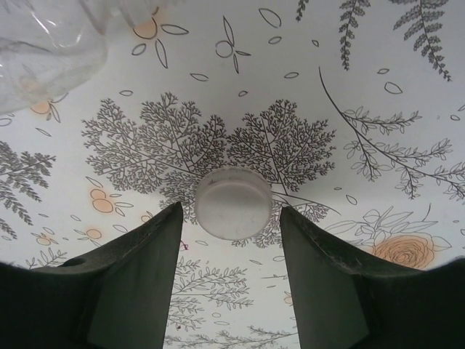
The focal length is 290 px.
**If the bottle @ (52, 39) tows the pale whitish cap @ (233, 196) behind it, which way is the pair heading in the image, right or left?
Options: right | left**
left

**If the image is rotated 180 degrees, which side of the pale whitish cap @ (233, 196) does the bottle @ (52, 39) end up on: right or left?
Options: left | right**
right

